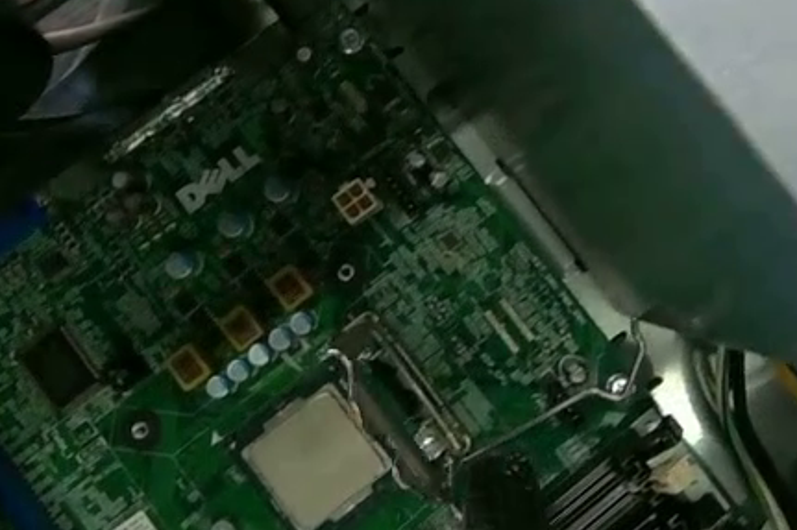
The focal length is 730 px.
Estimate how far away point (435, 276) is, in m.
0.219
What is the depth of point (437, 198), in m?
0.222
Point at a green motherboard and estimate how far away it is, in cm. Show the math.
Location: (269, 316)
Opposite edges: (52, 517), (492, 193)
Apparent size = sqrt((492 - 52)^2 + (517 - 193)^2) = 546 px
True size ≈ 15.9 cm
Distance = focal length * true size / apparent size = 730 * 15.9 / 546 = 21.3 cm
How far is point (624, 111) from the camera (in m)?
0.110
